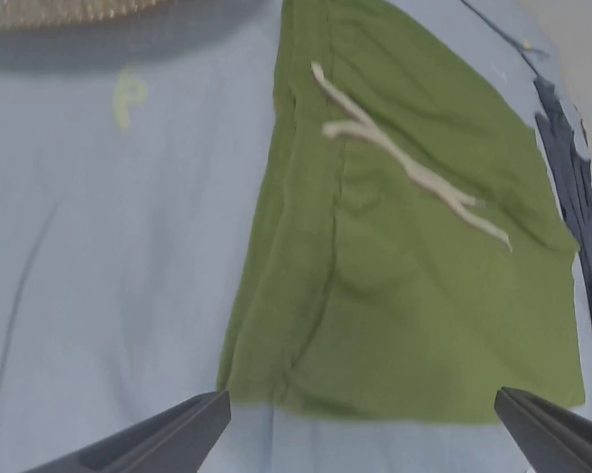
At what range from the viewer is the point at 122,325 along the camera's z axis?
0.133m

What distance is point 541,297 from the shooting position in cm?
27.3

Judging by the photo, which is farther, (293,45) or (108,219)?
(293,45)

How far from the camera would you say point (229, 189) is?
0.576 ft

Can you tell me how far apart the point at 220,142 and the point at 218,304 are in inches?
3.85

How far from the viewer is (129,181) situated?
0.507ft

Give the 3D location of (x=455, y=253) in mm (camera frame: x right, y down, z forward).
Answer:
(133, 13, 219)

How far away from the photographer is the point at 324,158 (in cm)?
17.4

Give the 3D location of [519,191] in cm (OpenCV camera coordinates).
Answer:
(23.5, -5.3, 25.3)

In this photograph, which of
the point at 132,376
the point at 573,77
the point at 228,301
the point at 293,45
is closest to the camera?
the point at 132,376

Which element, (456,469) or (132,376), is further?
(456,469)

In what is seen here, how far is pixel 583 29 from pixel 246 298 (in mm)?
1878

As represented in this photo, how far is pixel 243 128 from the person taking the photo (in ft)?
0.623

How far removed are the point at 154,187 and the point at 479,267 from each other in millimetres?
262

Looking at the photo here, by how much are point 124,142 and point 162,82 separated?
0.050 m

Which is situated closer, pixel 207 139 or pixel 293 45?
pixel 207 139

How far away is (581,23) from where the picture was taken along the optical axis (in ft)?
2.707

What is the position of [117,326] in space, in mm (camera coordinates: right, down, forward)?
(-89, 42, 132)

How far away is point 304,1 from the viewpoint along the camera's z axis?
0.736 ft

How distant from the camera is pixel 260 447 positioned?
0.136 meters

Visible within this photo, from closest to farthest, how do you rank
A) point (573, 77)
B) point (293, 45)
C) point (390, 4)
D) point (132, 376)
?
point (132, 376) < point (293, 45) < point (390, 4) < point (573, 77)

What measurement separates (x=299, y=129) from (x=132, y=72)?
118mm
